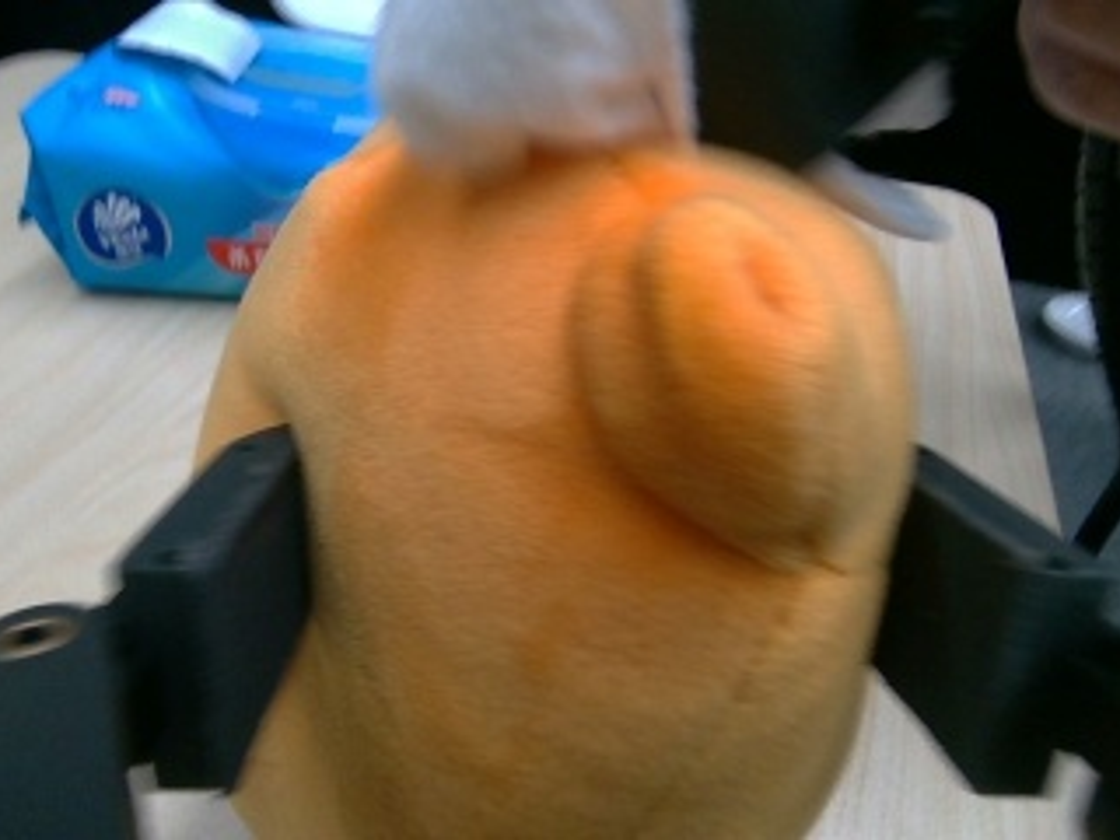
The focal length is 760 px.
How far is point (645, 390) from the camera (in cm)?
6.7
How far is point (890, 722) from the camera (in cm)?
16.8
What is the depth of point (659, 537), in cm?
6.7
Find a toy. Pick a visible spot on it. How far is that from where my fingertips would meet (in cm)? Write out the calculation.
Where the fingertips would meet: at (565, 470), depth ~ 11.4 cm
Toy: at (582, 526), depth ~ 6.8 cm
Ahead = object depth - fingertip depth = 6.8 - 11.4 = -4.6 cm
Right of the fingertips ~ -0.2 cm
Down from the fingertips ~ 0.2 cm
Distance = sqrt(ahead**2 + right**2 + down**2) = sqrt((-4.6)**2 + (-0.2)**2 + 0.2**2) = 4.6 cm
